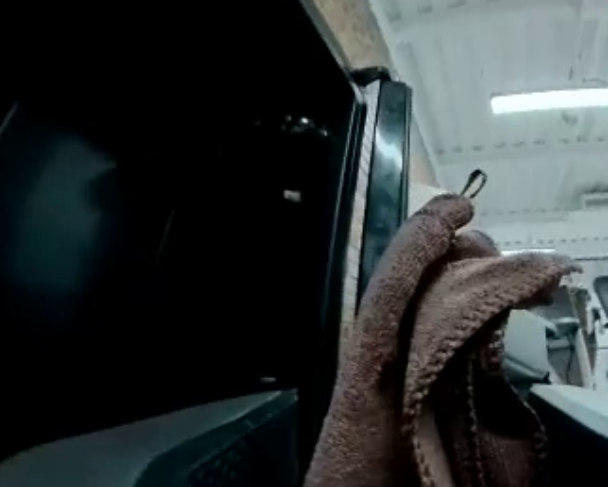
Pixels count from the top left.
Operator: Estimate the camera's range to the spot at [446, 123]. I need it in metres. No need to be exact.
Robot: 2.4
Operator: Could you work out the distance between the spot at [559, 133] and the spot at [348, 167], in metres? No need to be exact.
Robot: 3.0
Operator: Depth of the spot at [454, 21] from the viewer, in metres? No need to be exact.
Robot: 1.5
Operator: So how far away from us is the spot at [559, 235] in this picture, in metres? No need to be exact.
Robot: 2.6
